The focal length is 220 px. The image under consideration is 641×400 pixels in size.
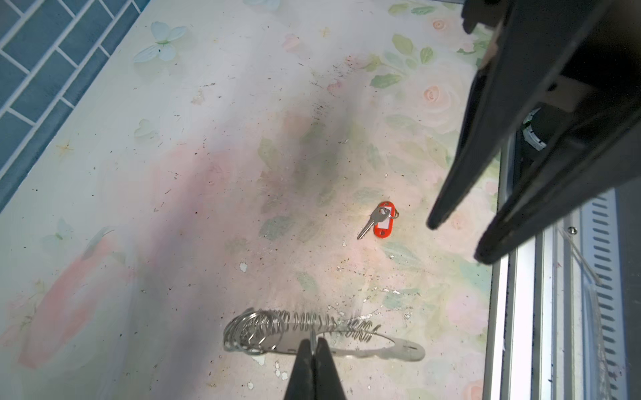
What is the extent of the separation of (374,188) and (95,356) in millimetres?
401

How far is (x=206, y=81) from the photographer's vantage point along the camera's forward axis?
1.274ft

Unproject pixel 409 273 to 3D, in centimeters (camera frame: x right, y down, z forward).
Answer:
(11.9, 6.9, 27.9)

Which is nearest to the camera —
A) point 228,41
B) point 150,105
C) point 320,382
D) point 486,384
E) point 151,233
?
point 320,382

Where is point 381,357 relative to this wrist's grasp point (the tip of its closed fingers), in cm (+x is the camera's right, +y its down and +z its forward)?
(7.7, 10.2, 15.9)

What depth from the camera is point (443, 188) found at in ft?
0.294

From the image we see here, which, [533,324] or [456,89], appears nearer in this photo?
[533,324]

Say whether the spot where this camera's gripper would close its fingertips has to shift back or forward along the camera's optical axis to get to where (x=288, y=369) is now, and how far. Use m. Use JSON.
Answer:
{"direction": "forward", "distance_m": 0.161}

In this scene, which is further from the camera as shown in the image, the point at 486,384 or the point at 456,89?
the point at 456,89

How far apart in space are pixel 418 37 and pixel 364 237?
0.349 meters

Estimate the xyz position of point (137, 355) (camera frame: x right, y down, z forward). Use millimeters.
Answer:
(-210, 158, 268)

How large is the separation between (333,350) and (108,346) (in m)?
0.273

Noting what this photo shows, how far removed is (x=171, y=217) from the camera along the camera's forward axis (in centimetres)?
31.9

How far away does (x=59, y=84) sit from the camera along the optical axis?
383 mm

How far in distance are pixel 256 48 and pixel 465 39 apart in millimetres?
361

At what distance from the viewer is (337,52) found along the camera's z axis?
0.388 m

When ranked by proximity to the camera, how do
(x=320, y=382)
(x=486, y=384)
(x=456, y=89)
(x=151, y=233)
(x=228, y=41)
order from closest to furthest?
1. (x=320, y=382)
2. (x=486, y=384)
3. (x=151, y=233)
4. (x=456, y=89)
5. (x=228, y=41)

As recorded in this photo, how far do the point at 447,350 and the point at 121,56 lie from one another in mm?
680

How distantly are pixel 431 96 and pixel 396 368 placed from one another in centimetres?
36.1

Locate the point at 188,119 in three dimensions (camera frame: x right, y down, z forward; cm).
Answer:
(-20.3, -14.5, 36.7)

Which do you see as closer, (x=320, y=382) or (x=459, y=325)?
(x=320, y=382)

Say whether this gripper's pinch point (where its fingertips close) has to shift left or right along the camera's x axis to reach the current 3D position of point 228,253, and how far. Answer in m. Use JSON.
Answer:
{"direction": "left", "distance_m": 0.112}

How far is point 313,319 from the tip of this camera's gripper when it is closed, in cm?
18.7

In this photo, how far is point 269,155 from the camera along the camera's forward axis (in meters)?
0.338

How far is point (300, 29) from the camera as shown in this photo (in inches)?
16.14

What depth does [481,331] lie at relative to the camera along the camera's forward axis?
258mm

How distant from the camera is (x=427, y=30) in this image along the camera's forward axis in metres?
0.391
